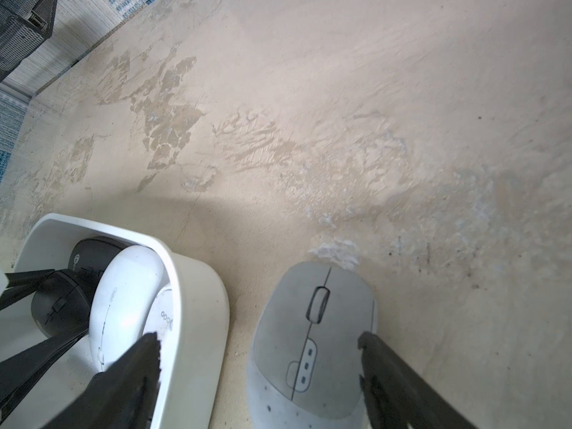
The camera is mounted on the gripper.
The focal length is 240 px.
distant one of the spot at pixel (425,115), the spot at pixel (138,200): The spot at pixel (138,200)
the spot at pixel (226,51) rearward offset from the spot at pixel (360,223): 10.7 centimeters
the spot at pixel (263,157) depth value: 21.3 centimeters
